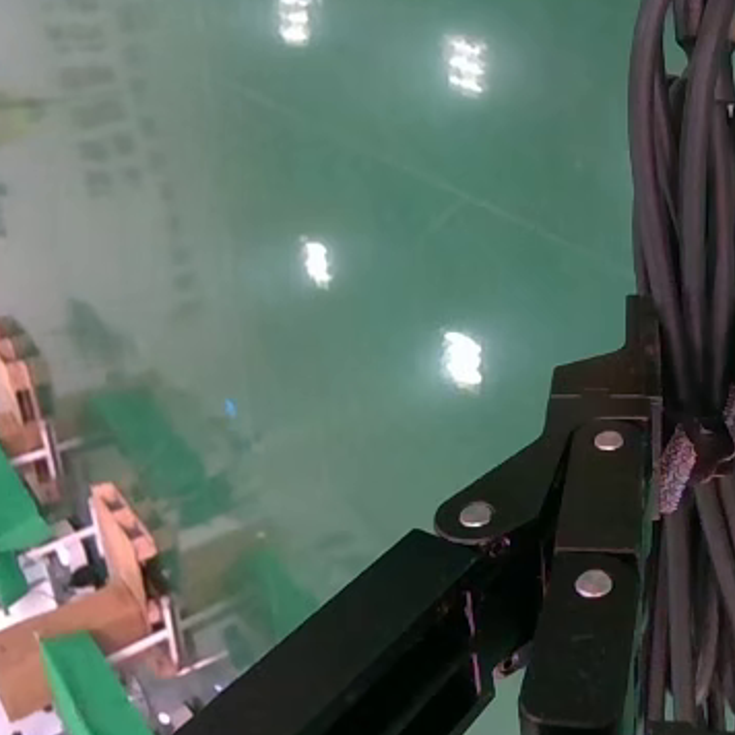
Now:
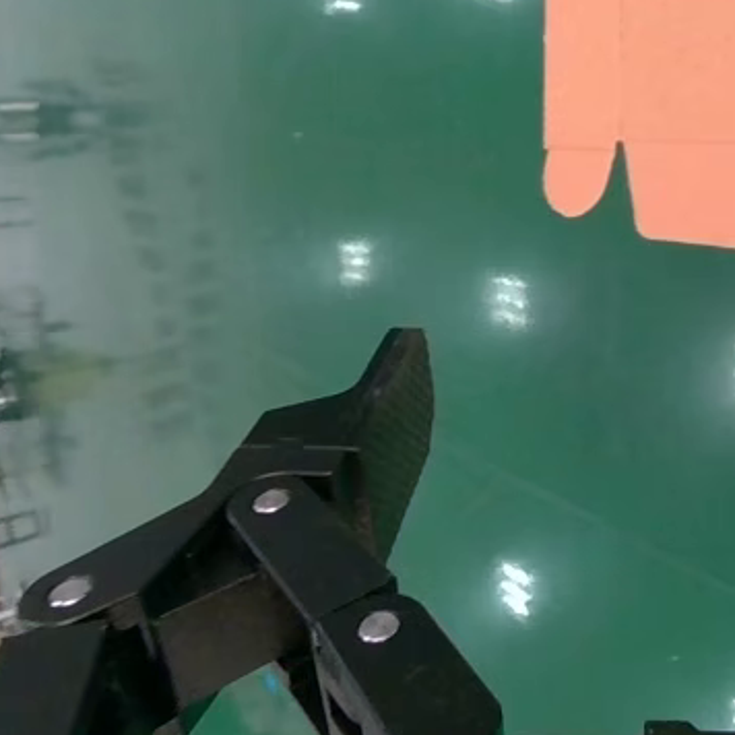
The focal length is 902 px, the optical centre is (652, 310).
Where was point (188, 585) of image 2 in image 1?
on the gripper
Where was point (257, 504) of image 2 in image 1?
on the gripper
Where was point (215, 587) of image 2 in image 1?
on the gripper
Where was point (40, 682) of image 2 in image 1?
on the gripper
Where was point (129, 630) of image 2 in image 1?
on the gripper
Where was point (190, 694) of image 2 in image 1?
on the gripper
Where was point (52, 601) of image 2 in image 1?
on the gripper
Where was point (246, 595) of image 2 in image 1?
on the gripper
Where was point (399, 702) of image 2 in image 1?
on the gripper
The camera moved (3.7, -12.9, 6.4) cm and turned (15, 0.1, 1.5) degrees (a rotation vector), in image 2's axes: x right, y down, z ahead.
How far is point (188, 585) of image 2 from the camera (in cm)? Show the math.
In image 1: it moves with the camera, so can't triangulate
Depth by eye ≈ 10.3 cm
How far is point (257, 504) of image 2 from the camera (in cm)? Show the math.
In image 1: it moves with the camera, so can't triangulate
Depth by eye ≈ 10.7 cm
